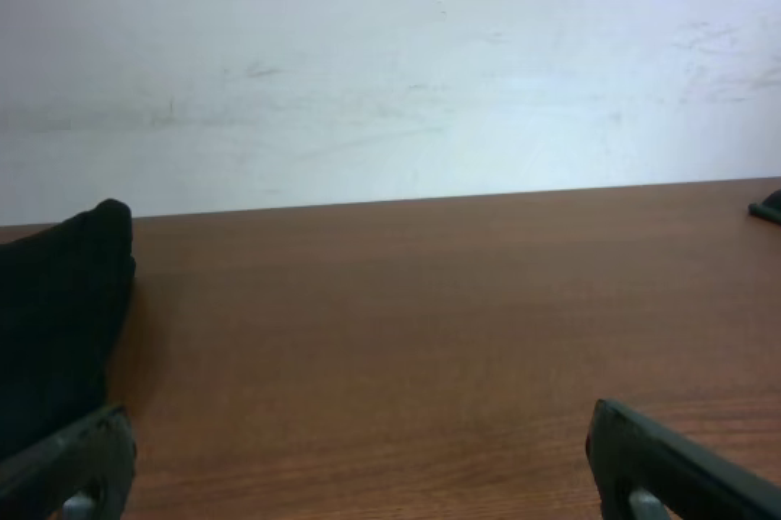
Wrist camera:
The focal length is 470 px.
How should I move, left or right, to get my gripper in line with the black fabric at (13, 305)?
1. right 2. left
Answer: 2
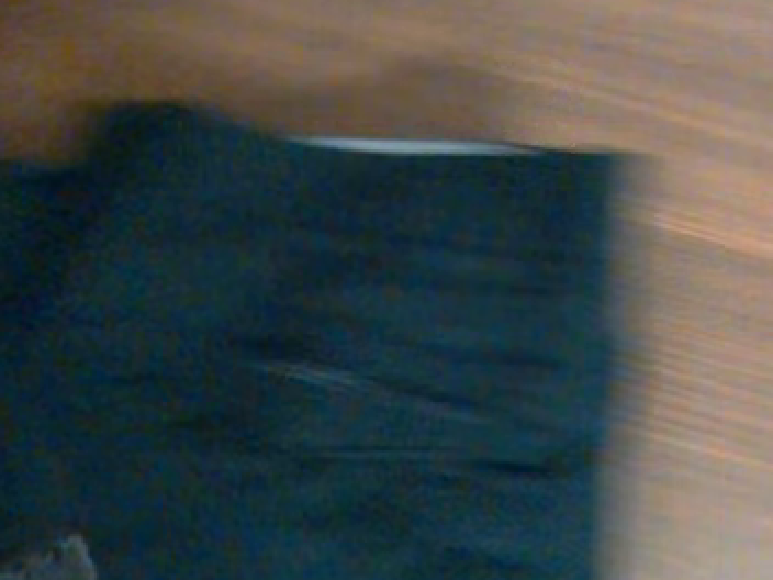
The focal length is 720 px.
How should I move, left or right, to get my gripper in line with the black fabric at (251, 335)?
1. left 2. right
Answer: 1
